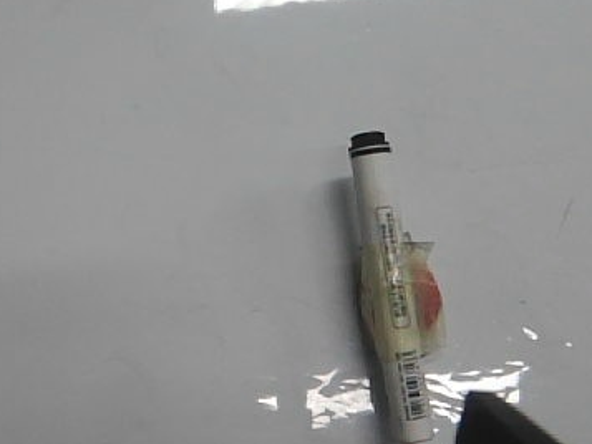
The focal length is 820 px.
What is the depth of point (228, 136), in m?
0.332
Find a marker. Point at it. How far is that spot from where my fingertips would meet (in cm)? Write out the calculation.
Where the fingertips would meet: pixel (212, 442), depth ~ 11.6 cm
Marker: pixel (388, 280), depth ~ 29.9 cm
Forward = object depth - fingertip depth = 29.9 - 11.6 = 18.3 cm
Right of the fingertips ~ 6.4 cm
Down from the fingertips ~ -0.7 cm
Straight-line distance = sqrt(forward**2 + right**2 + down**2) = sqrt(18.3**2 + 6.4**2 + (-0.7)**2) = 19.4 cm
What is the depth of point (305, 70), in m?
0.336
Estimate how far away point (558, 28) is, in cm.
33.9
